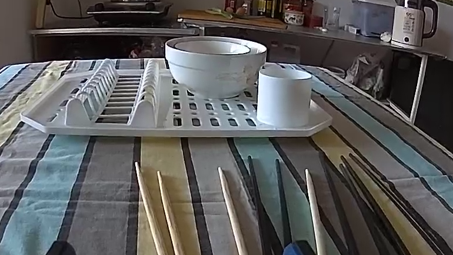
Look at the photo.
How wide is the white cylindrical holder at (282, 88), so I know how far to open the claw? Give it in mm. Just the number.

63

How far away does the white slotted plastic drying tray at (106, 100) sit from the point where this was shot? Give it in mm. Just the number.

501

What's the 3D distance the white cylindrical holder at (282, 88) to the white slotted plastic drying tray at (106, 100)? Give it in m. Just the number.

0.243

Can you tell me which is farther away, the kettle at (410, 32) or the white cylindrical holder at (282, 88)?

kettle

